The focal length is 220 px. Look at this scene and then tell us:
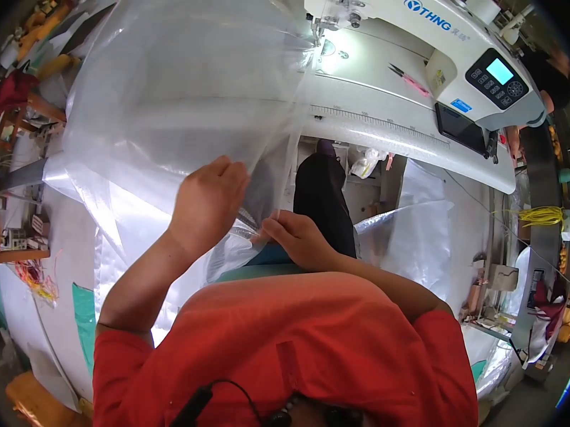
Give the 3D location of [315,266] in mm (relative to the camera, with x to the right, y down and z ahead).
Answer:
(41, 70, 285)

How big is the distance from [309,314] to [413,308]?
0.559 feet

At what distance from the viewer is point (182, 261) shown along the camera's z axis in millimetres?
212

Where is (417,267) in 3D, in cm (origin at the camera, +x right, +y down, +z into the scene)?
(49.4, 19.3, 69.1)

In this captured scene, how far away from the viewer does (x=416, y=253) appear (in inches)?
27.69

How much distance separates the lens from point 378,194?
1.03 metres

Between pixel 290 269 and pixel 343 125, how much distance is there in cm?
23.9

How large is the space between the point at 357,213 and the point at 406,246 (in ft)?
1.13

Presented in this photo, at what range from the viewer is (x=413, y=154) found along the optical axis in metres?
0.35

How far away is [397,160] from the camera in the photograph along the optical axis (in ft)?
3.18

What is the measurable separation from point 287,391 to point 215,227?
17.0cm

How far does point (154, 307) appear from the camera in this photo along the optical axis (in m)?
0.23

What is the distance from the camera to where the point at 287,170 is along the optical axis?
30.2 centimetres

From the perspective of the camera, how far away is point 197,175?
20.8cm

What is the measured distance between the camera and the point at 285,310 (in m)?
0.19

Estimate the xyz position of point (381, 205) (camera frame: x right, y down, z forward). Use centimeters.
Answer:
(46.4, -3.9, 98.9)

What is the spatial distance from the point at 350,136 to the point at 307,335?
30.0 centimetres
